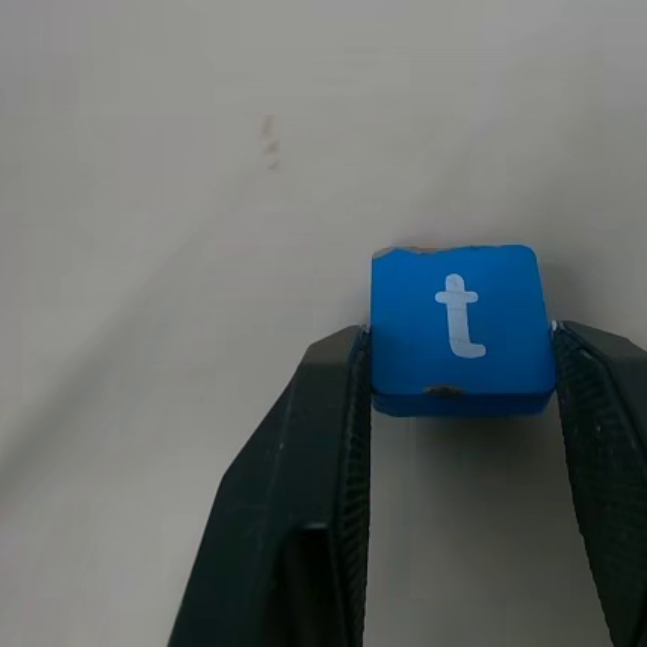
How wide is the block where the fingers would close on it in inches? Digits only. 1.2
Along the viewing direction, how far away is the block in inches? Digits only. 3.9
